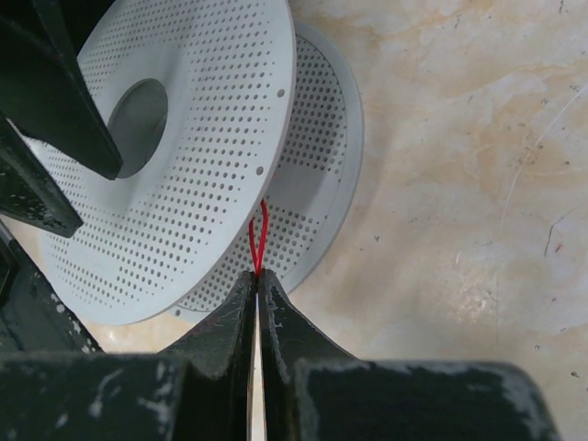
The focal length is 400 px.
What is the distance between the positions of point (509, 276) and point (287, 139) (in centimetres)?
13.1

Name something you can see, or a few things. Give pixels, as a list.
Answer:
- thin red cable (259,256)

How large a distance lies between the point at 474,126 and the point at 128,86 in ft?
0.57

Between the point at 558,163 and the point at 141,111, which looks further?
the point at 141,111

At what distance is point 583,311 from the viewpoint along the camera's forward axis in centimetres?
14.1

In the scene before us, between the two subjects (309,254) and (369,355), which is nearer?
(369,355)

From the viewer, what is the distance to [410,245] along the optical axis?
0.584ft

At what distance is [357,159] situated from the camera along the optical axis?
0.660ft

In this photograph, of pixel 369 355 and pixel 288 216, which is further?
pixel 288 216

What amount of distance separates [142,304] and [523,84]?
18.3 cm

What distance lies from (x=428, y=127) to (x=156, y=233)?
131 mm

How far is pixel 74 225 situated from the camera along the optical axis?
15.7 centimetres

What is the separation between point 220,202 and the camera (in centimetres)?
15.4

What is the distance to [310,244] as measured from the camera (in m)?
0.21

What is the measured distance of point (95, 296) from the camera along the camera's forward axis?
0.19m

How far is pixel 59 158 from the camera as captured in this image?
0.23 metres

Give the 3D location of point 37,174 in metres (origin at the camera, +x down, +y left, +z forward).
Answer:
(-0.017, 0.093, 0.138)

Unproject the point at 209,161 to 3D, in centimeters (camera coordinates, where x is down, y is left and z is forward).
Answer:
(-2.4, 3.5, 16.2)
